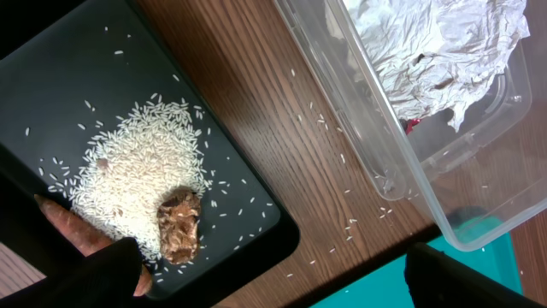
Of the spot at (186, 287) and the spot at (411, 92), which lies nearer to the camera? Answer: The spot at (411, 92)
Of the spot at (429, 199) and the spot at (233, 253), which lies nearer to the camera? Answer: The spot at (429, 199)
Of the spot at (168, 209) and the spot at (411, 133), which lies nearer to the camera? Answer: The spot at (168, 209)
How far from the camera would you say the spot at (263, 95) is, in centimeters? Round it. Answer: Roughly 25 cm
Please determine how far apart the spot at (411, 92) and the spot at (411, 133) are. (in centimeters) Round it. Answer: Roughly 6 cm
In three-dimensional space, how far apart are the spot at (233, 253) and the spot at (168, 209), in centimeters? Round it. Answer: Roughly 9 cm
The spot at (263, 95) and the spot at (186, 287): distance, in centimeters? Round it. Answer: Roughly 21 cm
